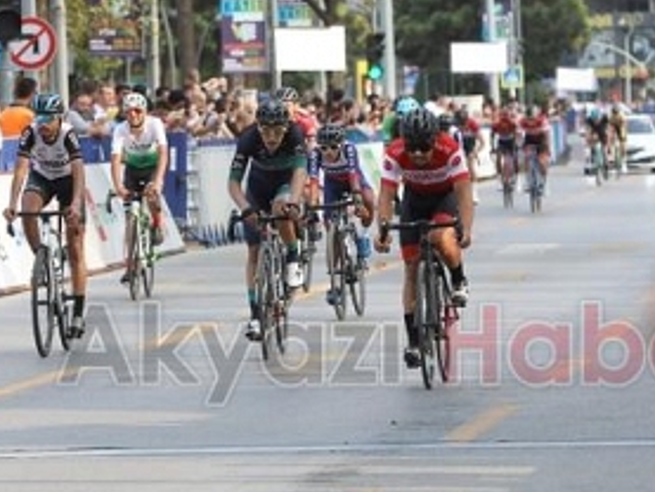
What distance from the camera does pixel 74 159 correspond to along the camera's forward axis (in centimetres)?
2115

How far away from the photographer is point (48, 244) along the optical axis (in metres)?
20.8

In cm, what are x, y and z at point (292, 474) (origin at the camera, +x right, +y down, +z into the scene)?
(-15, 97, 1336)

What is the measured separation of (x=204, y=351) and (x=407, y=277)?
310 cm

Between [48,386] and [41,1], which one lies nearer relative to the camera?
[48,386]

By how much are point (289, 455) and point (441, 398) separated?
2.81m

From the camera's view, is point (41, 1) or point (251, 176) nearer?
point (251, 176)

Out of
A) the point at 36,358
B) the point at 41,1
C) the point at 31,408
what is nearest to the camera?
the point at 31,408

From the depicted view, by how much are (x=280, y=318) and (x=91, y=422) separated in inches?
160

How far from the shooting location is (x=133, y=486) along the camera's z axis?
13.1 m

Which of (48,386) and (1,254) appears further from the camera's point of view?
(1,254)

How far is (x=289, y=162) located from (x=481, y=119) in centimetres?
5862

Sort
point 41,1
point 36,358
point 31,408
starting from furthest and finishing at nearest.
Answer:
point 41,1 > point 36,358 > point 31,408

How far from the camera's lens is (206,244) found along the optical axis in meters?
37.7

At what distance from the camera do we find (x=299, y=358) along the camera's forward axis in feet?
65.2

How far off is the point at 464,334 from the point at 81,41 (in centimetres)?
4614

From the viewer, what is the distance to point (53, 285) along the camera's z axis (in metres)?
20.6

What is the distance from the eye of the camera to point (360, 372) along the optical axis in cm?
1868

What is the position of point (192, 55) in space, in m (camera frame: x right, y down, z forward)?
(-2.81, -3.97, 65.03)

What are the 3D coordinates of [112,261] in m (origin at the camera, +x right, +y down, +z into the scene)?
(-2.19, 0.16, 31.79)

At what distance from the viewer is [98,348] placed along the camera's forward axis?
21118mm

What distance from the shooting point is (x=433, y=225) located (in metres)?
17.5

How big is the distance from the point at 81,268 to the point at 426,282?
166 inches
